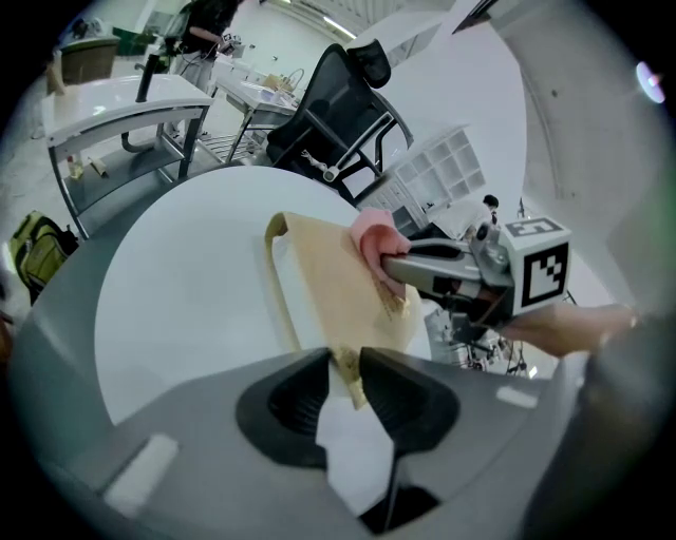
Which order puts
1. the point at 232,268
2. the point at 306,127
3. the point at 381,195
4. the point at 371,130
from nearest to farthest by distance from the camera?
1. the point at 232,268
2. the point at 306,127
3. the point at 371,130
4. the point at 381,195

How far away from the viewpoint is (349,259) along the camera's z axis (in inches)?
6.27

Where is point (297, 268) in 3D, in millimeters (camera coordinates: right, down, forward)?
(-38, -1, 128)

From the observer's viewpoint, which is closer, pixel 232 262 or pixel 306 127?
pixel 232 262

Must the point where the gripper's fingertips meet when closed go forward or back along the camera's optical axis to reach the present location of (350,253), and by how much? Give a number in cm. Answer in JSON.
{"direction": "forward", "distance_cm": 5.5}

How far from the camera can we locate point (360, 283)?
0.157m

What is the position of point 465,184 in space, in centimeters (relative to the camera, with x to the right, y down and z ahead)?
(186.8, -131.7, 190.0)

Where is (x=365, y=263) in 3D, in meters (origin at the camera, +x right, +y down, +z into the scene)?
(0.026, -0.008, 0.179)

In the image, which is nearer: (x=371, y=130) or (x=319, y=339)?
(x=319, y=339)

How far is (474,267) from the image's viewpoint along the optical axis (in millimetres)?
137

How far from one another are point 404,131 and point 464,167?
5.274ft

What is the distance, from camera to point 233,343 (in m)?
0.098

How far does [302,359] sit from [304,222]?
114 mm

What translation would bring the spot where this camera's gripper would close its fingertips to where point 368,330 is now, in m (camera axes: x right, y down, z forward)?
(0.015, 0.003, 0.030)

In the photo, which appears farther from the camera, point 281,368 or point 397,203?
point 397,203

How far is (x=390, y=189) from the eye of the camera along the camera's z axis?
1.877 metres

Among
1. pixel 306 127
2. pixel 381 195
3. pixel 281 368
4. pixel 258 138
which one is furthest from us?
pixel 381 195

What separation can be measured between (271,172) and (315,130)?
47.8 centimetres

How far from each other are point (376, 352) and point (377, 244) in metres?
0.117

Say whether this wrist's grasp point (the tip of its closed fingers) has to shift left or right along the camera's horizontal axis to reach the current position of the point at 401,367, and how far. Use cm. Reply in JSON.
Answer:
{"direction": "right", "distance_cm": 2.2}

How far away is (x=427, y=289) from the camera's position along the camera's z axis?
0.155 m

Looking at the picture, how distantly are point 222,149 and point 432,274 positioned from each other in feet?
5.726

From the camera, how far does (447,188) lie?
202.1 cm

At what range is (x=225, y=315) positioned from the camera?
0.101m

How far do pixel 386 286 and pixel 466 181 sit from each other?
282.7 centimetres

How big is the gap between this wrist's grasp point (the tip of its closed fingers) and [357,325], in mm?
26

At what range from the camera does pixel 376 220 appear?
16.6cm
